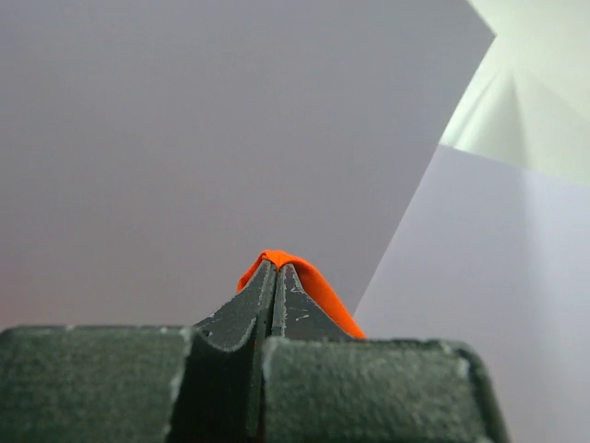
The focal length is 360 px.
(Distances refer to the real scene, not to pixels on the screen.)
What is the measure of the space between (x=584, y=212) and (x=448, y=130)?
439mm

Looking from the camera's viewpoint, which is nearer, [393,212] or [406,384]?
[406,384]

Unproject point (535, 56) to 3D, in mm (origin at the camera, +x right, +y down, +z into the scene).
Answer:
(640, -442, 945)

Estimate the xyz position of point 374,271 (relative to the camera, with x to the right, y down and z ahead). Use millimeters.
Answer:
(256, 151, 1139)

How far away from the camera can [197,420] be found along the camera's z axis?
42mm

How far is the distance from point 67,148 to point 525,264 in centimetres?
96.9

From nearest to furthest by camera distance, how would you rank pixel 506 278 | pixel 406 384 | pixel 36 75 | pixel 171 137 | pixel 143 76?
pixel 406 384
pixel 36 75
pixel 143 76
pixel 171 137
pixel 506 278

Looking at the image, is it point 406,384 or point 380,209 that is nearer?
point 406,384

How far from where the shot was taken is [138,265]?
74.7 cm

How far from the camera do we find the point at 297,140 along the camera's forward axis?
82.0 cm

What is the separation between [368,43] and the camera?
0.813 metres

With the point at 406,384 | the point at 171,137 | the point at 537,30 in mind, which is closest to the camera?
the point at 406,384

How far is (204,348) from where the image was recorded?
4.1 centimetres

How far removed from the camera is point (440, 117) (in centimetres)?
101.7

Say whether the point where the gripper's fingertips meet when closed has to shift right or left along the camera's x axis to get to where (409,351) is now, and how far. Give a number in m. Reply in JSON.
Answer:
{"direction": "right", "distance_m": 0.016}

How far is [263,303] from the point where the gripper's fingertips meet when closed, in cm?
5.3

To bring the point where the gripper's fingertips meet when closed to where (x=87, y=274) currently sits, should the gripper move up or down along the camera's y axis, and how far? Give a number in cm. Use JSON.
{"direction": "down", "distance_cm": 8.2}

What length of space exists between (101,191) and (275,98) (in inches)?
15.19

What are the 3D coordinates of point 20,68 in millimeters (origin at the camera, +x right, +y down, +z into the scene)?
(-411, -233, 538)

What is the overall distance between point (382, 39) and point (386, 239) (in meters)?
0.556

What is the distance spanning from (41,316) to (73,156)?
32.3 cm

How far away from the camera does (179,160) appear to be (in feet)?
2.314

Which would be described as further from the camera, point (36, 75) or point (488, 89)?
point (488, 89)

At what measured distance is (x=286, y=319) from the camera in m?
0.085

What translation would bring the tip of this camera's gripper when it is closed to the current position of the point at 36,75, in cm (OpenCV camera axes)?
(-39.1, -24.7, 40.1)

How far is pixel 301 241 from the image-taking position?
942 millimetres

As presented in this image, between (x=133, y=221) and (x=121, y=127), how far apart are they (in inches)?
7.10
